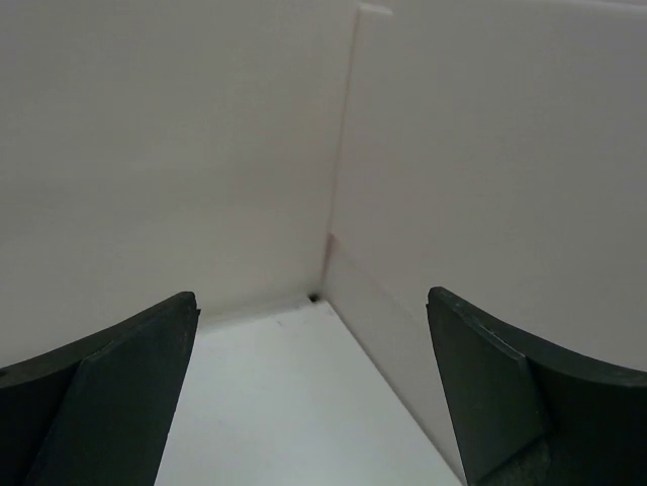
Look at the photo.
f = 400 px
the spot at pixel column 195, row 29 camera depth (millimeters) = 455
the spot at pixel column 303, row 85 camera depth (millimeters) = 557
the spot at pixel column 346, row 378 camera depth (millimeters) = 647
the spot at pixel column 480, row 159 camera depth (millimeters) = 416
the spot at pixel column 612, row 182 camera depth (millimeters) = 309
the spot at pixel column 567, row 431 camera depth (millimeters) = 63
